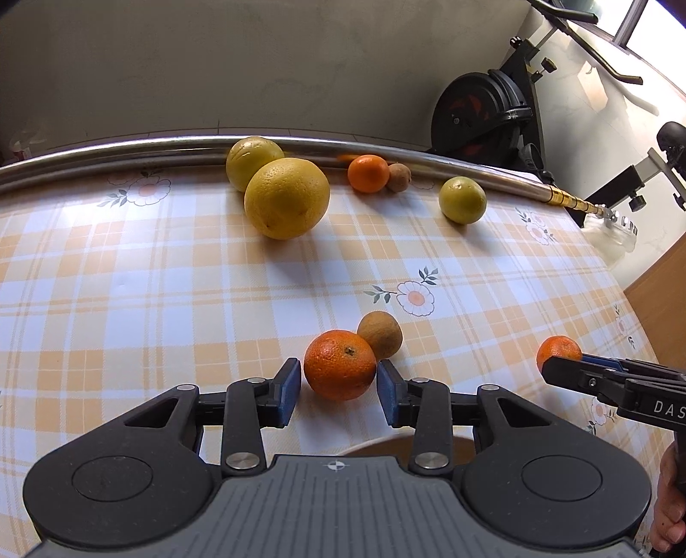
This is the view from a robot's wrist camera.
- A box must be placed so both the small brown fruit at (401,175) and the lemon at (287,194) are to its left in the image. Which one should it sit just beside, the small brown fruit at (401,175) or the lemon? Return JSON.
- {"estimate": "the small brown fruit"}
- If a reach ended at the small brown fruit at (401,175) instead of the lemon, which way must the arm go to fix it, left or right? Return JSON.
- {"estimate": "left"}
